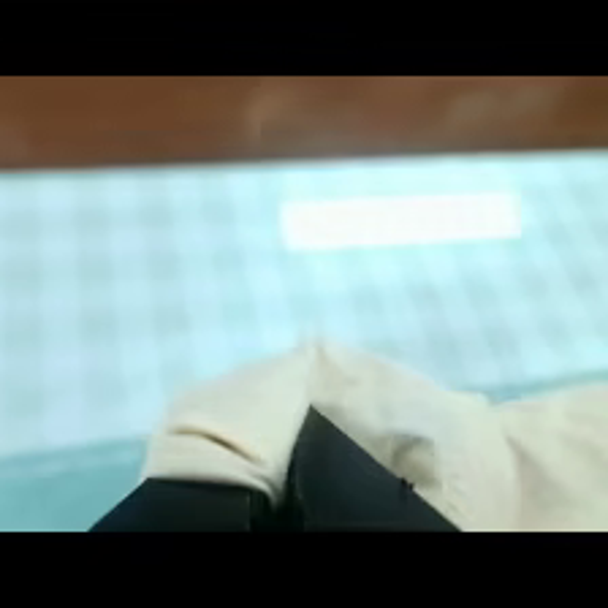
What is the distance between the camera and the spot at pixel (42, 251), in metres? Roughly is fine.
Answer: Approx. 0.72 metres.
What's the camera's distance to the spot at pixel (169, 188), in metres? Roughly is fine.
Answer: Approx. 0.80 metres.
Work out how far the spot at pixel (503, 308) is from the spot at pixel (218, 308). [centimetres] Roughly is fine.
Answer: Approx. 35 centimetres.
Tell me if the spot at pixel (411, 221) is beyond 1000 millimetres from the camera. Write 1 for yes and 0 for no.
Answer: 0
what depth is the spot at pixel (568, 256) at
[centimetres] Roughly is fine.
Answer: Approx. 85 centimetres.
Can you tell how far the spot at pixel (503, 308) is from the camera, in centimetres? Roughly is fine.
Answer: Approx. 80 centimetres.
